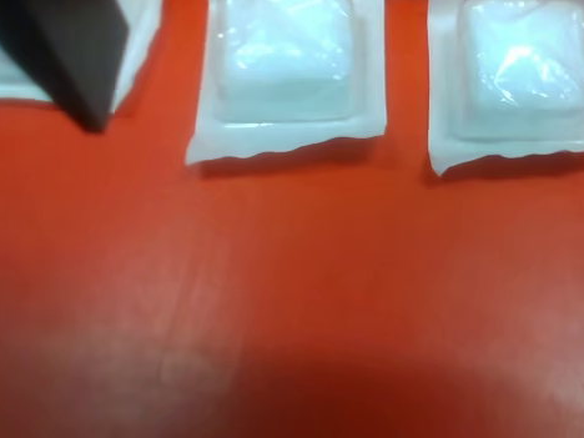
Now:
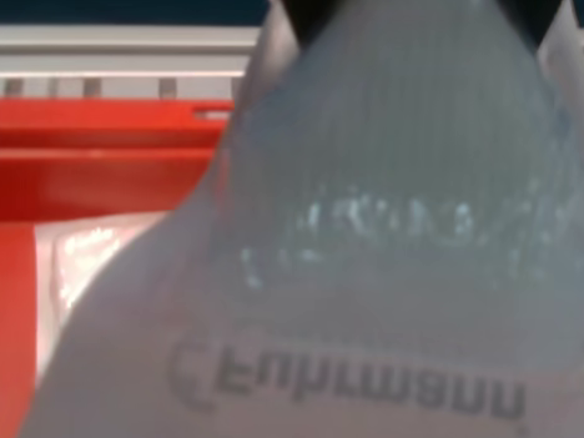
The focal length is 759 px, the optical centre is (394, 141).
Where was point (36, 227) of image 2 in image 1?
[428, 1]
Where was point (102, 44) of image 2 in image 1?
out of view
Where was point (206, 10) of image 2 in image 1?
out of view
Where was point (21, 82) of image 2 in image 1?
out of view
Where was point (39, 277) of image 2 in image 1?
[431, 56]
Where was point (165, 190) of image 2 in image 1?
out of view
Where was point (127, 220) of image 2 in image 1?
out of view
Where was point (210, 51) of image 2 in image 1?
out of view
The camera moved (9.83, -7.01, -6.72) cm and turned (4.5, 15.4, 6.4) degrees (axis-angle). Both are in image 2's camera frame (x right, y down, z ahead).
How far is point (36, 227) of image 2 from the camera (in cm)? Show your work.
In image 1: (428, 1)
Lens distortion: small
Corrected for the turn = (428, 1) rotated by (-4.5, -15.4, -6.4) degrees = (209, 68)
Disparity in x = 209 - 36 = 173 px
Pixels from centre = 209 - 394 = -185 px
Depth = (focal length · move right - pixels from centre · move ahead) / disparity = (759 · 9.83 - (-185) · (-6.72)) / 173 = (7460.97 - 1243.2) / 173 = 6217.77 / 173 = 35.9 cm
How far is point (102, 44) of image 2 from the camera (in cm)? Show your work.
In image 1: out of view, so can't triangulate
Depth by eye ≈ 43.9 cm
